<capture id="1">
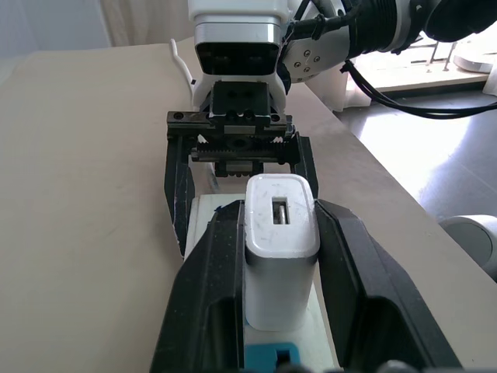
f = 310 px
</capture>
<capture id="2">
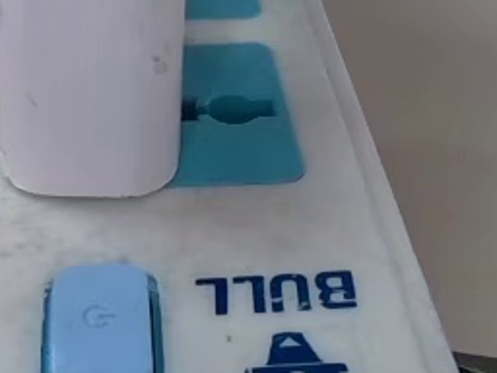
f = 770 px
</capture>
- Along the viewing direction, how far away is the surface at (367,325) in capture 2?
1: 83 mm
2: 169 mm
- 1: 83 mm
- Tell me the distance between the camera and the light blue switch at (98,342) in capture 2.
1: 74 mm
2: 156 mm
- 1: 74 mm
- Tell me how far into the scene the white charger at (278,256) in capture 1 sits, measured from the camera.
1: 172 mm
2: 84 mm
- 2: 84 mm
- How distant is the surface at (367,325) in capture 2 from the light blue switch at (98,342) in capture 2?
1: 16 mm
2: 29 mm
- 2: 29 mm
